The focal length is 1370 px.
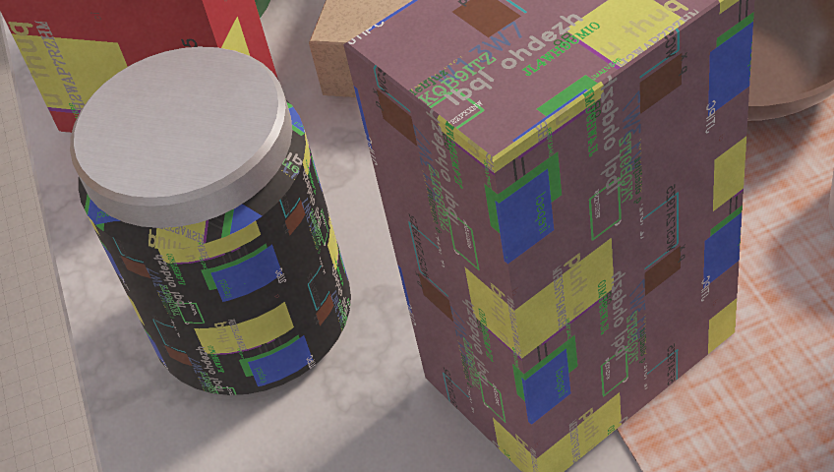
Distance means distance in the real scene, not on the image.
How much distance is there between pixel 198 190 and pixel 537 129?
0.133m

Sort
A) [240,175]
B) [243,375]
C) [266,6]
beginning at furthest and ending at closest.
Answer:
[266,6] > [243,375] > [240,175]

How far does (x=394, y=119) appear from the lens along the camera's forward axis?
0.390m

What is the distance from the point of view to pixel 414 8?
1.291 ft

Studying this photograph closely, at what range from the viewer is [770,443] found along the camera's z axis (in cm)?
48.0

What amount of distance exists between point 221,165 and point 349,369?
0.117 metres

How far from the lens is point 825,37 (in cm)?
59.3

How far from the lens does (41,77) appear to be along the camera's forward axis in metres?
0.609

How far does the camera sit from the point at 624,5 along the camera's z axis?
0.382 metres

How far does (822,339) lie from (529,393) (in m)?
0.134

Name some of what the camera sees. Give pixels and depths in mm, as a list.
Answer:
- jar (213, 218): 453 mm

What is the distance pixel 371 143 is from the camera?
0.417m

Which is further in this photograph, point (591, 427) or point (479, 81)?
point (591, 427)

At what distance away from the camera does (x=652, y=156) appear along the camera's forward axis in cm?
40.1

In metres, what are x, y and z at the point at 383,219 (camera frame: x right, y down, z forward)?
(-0.014, -0.007, 0.575)

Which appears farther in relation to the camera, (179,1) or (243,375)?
(179,1)

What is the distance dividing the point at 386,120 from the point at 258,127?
74 millimetres

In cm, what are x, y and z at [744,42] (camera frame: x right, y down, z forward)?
(9.5, -5.6, 39.8)
